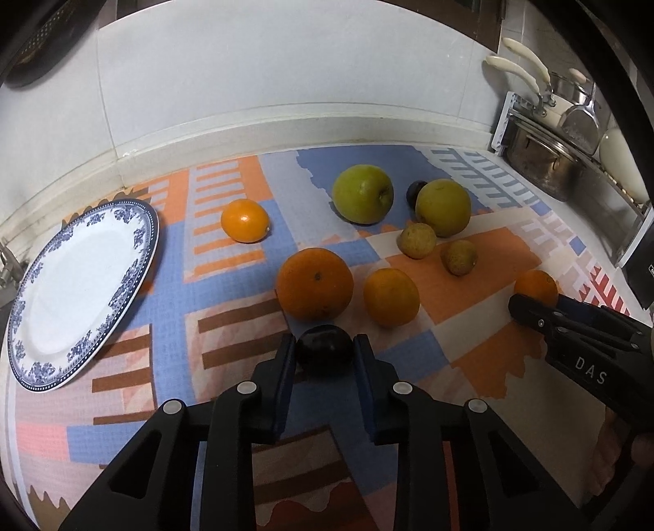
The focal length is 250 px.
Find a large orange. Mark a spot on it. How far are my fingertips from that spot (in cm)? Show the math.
Where the fingertips would meet: at (323, 343), depth ~ 13.1 cm
Large orange: at (314, 284), depth ~ 12.1 cm
Ahead = object depth - fingertip depth = 12.1 - 13.1 = -1.0 cm
Right of the fingertips ~ -0.4 cm
Down from the fingertips ~ -3.1 cm
Straight-line distance = sqrt(ahead**2 + right**2 + down**2) = sqrt((-1.0)**2 + (-0.4)**2 + (-3.1)**2) = 3.3 cm
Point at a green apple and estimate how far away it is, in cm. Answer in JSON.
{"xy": [362, 192], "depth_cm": 17.3}
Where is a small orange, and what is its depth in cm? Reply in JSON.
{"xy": [244, 220], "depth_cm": 16.6}
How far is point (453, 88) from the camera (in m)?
0.32
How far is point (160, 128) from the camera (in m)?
0.23
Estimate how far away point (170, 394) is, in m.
0.10
